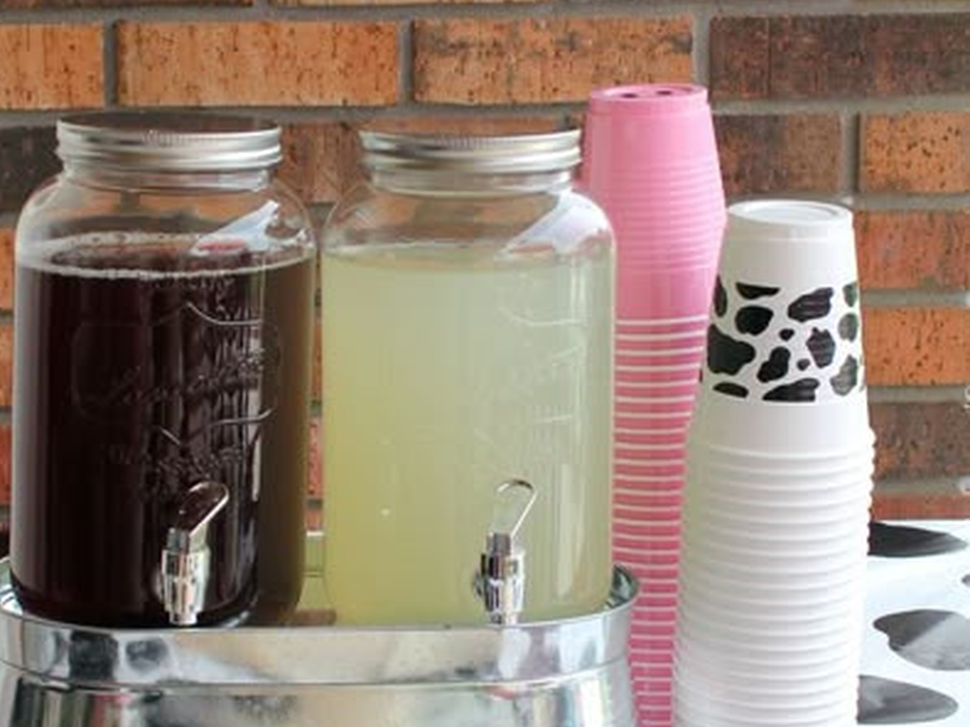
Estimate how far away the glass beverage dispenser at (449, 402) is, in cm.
110.9
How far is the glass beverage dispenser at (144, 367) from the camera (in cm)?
109.2
